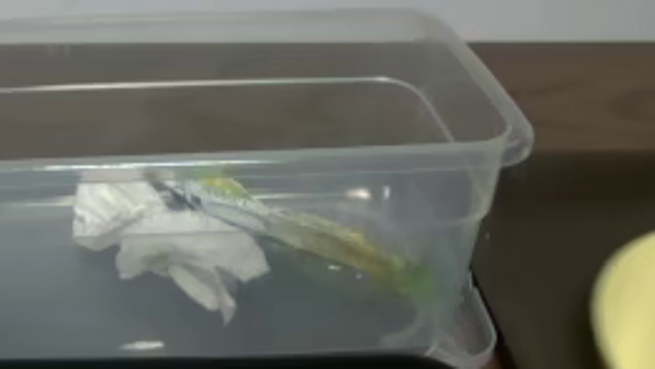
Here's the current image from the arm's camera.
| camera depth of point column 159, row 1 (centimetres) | 57.3 |
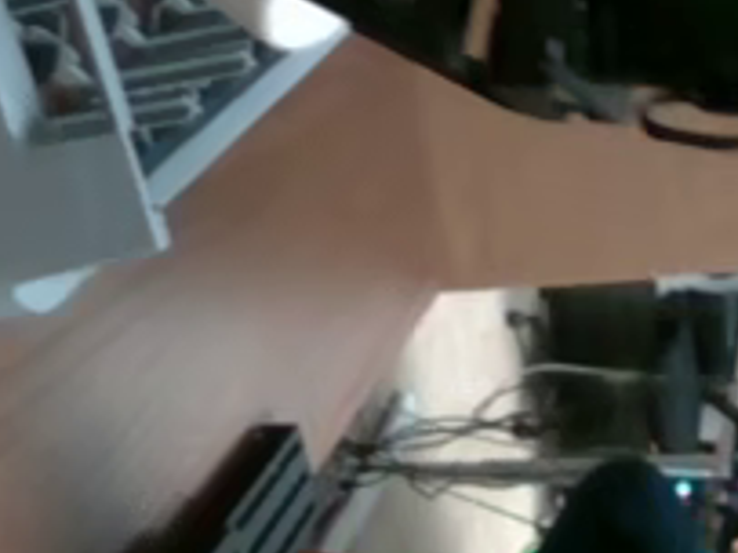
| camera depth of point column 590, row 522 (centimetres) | 203.9 |
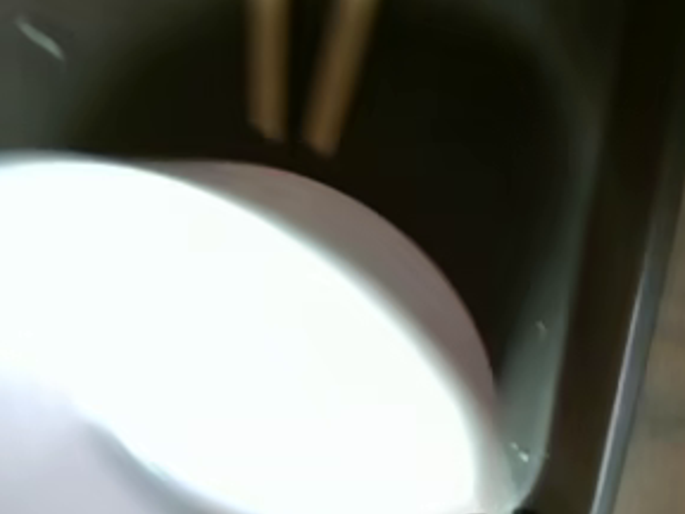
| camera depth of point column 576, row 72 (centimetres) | 14.3 |
